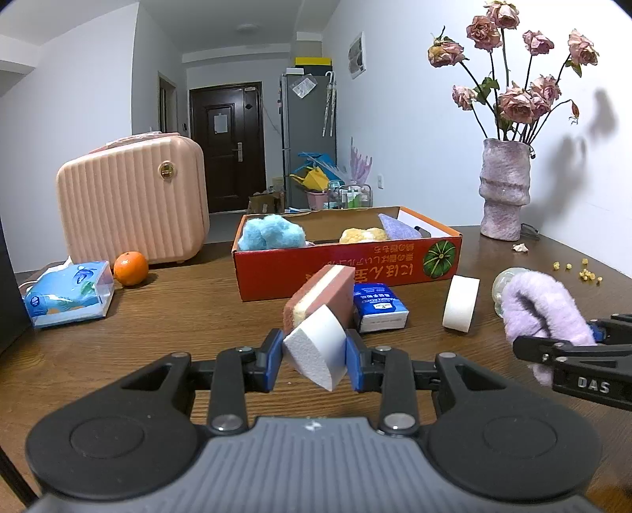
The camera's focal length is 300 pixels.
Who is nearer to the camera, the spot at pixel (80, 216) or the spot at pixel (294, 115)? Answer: Depth-wise, of the spot at pixel (80, 216) and the spot at pixel (294, 115), the nearer is the spot at pixel (80, 216).
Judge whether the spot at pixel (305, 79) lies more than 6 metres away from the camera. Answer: No.
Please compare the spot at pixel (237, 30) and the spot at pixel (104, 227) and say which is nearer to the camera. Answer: The spot at pixel (237, 30) and the spot at pixel (104, 227) differ in depth, and the closer of them is the spot at pixel (104, 227).
